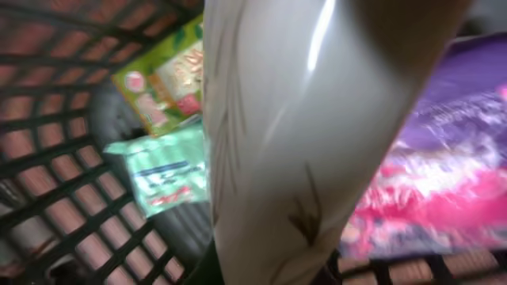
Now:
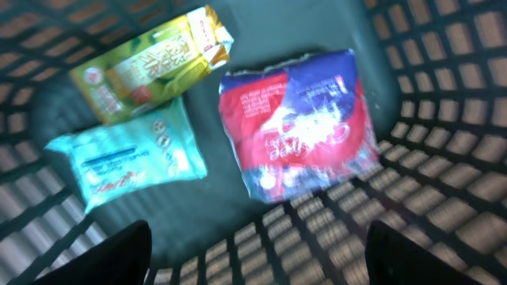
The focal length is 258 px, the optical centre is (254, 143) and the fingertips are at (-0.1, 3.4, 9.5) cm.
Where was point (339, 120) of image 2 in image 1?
[492, 166]
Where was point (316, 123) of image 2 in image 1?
[445, 168]
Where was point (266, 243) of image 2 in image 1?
out of view
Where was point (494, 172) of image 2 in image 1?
out of view
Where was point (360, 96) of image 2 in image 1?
out of view
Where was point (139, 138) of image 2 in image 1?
[191, 152]
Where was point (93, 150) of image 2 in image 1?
[145, 160]
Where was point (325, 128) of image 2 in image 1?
[461, 174]
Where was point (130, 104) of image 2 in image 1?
[177, 115]
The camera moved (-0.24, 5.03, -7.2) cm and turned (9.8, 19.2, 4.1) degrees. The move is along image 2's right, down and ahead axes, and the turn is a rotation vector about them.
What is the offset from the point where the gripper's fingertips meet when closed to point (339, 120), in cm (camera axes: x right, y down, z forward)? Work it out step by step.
Match in image 1: (492, 166)
Lens distortion: small
With the camera's turn undone = (492, 166) rotated by (-9.8, -19.2, -4.1) degrees = (371, 191)
Disparity in y = 191 − 120 = 71 px
Pixels from centre = 191 − 143 = 48 px
Depth = (focal length × move down − pixels from centre × move ahead) / disparity = (258 × 5.03 − 48 × (-7.2)) / 71 = (1297.74 − (-345.6)) / 71 = 1643.34 / 71 = 23.1 cm
Right of the camera = (x − centre x) × depth / focal length = (339 − 254) × 23.1 / 258 = 7.6 cm
Down from the camera = (y − centre y) × depth / focal length = (120 − 143) × 23.1 / 258 = -2.1 cm
Offset = (right, down, depth) − fingertips = (7.6, -2.1, 23.1) − (-0.1, 3.4, 9.5) = (7.7, -5.5, 13.6) cm
Between the fingers? no
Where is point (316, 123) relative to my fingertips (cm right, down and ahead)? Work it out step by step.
Match in image 1: (445, 168)
Lens distortion: small
With the camera's turn undone = (445, 168) rotated by (-9.8, -19.2, -4.1) degrees = (340, 197)
Disparity in y = 197 − 123 = 74 px
Pixels from centre = 197 − 143 = 54 px
Depth = (focal length × move down − pixels from centre × move ahead) / disparity = (258 × 5.03 − 54 × (-7.2)) / 74 = (1297.74 − (-388.8)) / 74 = 1686.54 / 74 = 22.8 cm
Right of the camera = (x − centre x) × depth / focal length = (316 − 254) × 22.8 / 258 = 5.5 cm
Down from the camera = (y − centre y) × depth / focal length = (123 − 143) × 22.8 / 258 = -1.8 cm
Offset = (right, down, depth) − fingertips = (5.5, -1.8, 22.8) − (-0.1, 3.4, 9.5) = (5.6, -5.2, 13.3) cm
Between the fingers? no
